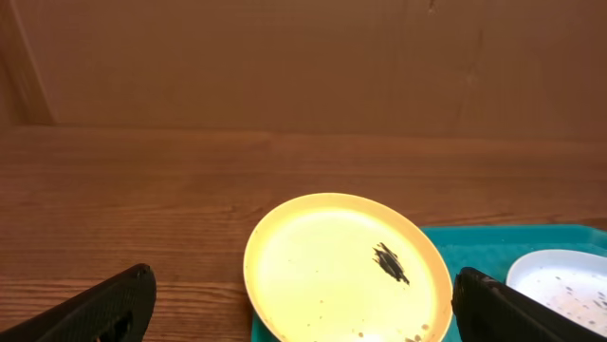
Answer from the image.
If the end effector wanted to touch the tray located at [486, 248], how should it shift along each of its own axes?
Right by 20.4 cm / down by 15.7 cm / forward by 20.1 cm.
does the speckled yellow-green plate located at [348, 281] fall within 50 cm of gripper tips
Yes.
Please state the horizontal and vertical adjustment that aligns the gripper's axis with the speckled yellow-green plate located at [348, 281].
Right by 4.0 cm / down by 14.1 cm.
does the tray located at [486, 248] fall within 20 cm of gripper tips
No.
